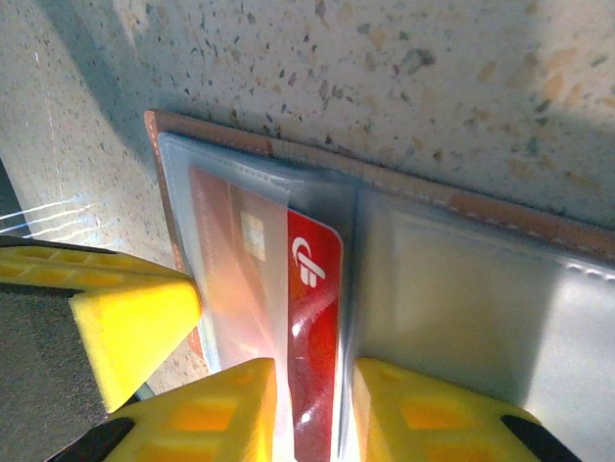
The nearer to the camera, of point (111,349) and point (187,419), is point (187,419).
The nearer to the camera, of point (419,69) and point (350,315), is point (419,69).
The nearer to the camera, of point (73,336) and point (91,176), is point (73,336).
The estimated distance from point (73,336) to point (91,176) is 14 cm.
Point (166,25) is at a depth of 11 cm.
